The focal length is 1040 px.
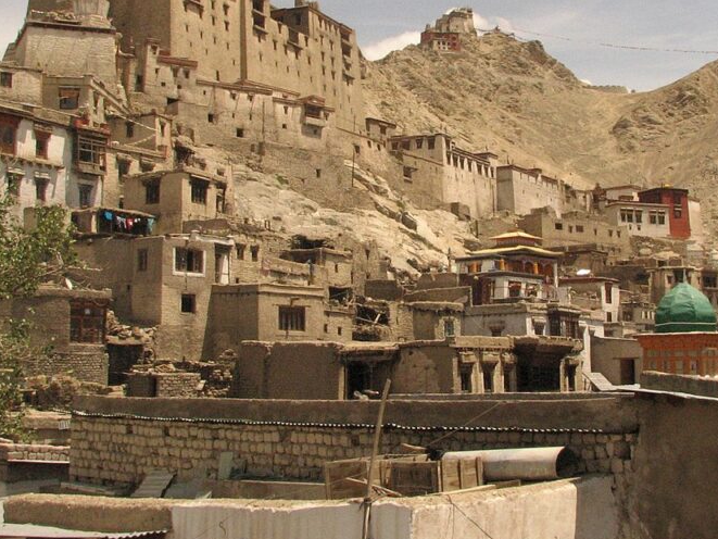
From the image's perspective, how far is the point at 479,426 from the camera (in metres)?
10.0

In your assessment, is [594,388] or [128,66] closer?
[594,388]

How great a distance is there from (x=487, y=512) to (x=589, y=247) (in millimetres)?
58822

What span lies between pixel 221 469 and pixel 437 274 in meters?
35.5

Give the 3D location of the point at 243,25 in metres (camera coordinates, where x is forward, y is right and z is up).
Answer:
(68.69, -7.61, 16.13)

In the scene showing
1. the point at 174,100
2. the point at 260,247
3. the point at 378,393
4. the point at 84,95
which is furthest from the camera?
the point at 174,100

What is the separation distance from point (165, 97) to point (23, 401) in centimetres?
3455

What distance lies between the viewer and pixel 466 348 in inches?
1040

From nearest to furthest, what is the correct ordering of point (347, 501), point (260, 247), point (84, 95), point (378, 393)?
point (347, 501) → point (378, 393) → point (260, 247) → point (84, 95)

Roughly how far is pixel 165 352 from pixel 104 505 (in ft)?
74.6

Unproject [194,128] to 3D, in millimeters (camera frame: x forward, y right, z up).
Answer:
(57703, -9041, 7775)

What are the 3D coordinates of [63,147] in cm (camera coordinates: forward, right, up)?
(4195, -1176, 488)

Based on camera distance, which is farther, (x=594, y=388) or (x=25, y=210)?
(x=25, y=210)

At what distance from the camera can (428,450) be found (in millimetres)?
10223

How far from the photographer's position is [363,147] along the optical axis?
68.1 metres

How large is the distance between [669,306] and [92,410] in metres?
18.7

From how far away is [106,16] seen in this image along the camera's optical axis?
63791 millimetres

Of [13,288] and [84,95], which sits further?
[84,95]

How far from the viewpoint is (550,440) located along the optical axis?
31.2 ft

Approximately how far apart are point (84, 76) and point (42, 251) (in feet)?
94.1

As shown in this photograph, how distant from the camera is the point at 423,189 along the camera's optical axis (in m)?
72.6

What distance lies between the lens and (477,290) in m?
41.9

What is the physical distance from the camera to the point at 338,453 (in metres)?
10.7
